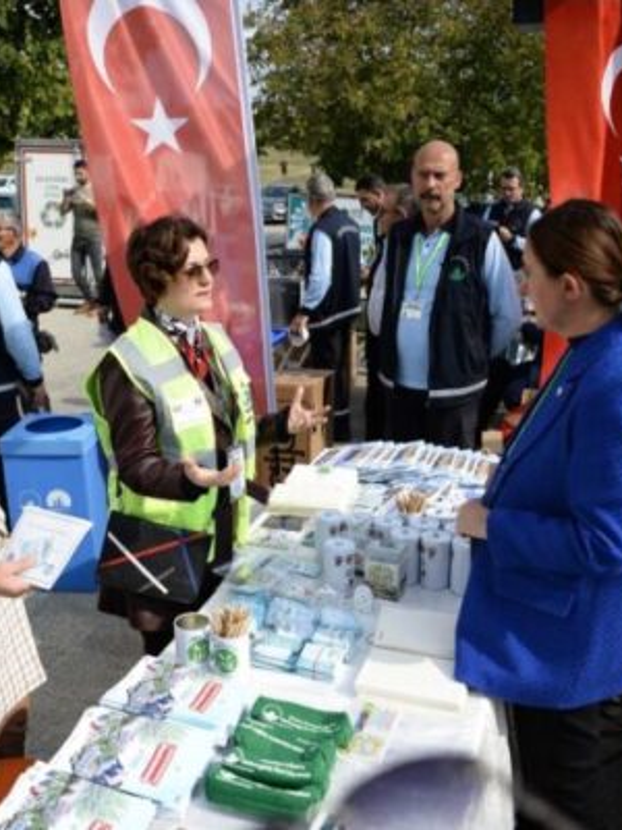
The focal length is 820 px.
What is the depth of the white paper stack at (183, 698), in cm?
187.7
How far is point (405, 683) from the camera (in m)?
1.927
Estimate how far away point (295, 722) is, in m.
1.774
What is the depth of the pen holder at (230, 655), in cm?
198.2
